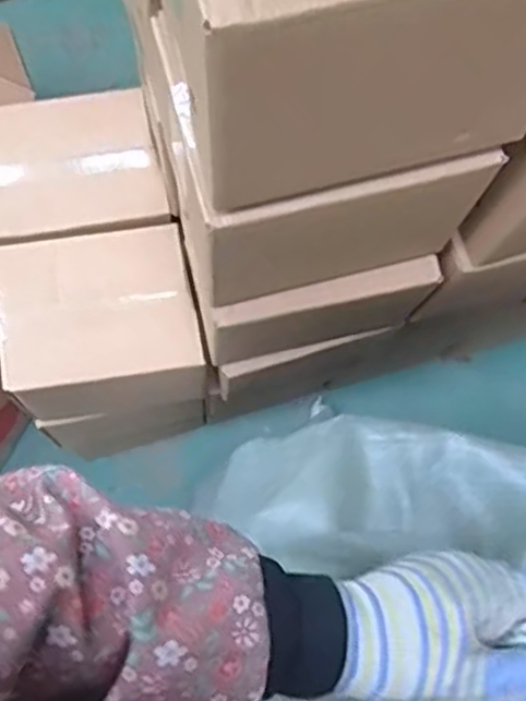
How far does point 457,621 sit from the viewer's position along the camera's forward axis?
35.4 centimetres

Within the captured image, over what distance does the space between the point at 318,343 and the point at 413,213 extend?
0.267 m

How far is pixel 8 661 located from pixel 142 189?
656 millimetres

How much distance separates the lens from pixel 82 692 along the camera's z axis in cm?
32.6

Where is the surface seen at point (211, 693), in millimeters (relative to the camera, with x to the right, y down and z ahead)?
(-21, 138, 316)

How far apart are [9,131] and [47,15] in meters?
0.714

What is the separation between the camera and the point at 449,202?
57.9 cm

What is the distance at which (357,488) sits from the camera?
581 mm

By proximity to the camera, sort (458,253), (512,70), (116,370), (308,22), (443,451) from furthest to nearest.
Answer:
(116,370)
(458,253)
(443,451)
(512,70)
(308,22)

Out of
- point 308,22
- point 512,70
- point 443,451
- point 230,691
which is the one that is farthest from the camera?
point 443,451

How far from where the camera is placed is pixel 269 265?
613 mm

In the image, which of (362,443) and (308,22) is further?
(362,443)

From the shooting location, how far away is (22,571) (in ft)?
0.977

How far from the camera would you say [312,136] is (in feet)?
1.487

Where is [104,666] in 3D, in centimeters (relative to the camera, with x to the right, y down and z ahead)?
(-6.3, 12.5, 31.2)

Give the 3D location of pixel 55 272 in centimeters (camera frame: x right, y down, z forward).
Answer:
(-21.2, -7.9, 83.0)

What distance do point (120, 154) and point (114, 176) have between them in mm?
24

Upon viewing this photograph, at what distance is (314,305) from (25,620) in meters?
0.448

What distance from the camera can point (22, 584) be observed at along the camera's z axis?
11.64 inches

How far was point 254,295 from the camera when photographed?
2.156 feet

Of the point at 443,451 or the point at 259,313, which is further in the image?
the point at 259,313

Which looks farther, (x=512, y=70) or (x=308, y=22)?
(x=512, y=70)

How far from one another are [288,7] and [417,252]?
0.345 m
